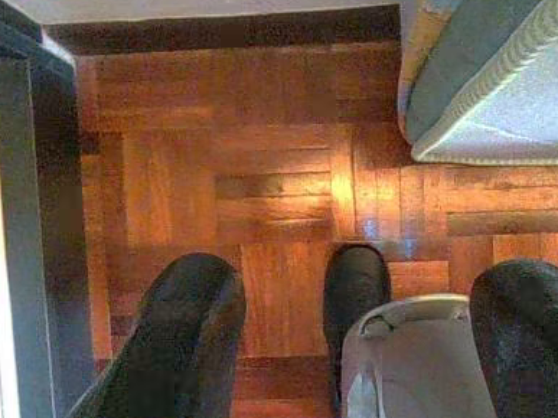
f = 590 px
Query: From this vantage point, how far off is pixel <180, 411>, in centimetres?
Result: About 6.2 centimetres
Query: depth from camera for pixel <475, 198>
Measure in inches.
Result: About 24.9 inches
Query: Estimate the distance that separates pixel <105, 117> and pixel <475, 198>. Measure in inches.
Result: About 16.4 inches
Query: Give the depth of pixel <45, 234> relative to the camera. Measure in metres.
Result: About 0.583 metres
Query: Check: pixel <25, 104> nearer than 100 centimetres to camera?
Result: Yes
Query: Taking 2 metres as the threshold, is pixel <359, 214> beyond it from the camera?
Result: No
